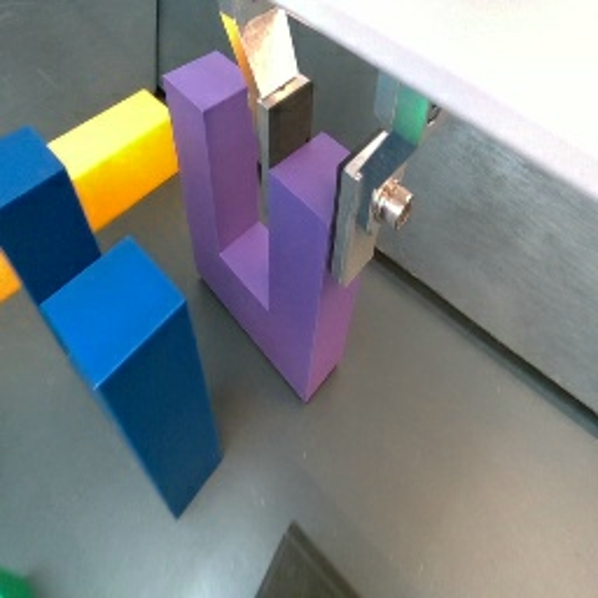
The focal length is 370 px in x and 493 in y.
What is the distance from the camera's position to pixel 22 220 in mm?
130

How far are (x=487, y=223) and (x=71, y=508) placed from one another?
0.838 feet

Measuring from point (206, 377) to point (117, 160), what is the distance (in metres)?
0.131

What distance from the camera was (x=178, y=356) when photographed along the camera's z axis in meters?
0.117

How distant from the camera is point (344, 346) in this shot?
22.2 cm

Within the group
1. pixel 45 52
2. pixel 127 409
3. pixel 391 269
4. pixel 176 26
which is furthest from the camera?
pixel 176 26

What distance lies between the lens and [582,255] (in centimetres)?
20.3

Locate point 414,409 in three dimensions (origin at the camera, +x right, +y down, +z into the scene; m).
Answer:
(0.069, 0.046, 0.206)

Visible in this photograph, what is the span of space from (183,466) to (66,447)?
78 mm

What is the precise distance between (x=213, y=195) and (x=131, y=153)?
9.3 centimetres

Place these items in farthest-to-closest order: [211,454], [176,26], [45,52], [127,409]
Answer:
[176,26], [45,52], [211,454], [127,409]

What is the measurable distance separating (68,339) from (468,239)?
0.216m

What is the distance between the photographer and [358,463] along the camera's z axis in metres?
0.190

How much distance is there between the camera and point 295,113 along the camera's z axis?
0.496 ft

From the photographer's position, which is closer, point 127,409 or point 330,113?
point 127,409

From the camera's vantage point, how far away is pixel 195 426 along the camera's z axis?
14.7cm

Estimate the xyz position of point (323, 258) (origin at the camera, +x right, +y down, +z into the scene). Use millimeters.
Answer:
(13, -14, 152)

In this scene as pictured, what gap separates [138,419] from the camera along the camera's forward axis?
0.375ft

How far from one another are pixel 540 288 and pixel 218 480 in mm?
197

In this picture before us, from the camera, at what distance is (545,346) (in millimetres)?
209

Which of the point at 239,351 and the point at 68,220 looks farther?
the point at 239,351

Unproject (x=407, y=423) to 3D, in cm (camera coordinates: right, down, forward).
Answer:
(6.4, 5.1, 20.2)

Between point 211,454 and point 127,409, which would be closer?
point 127,409
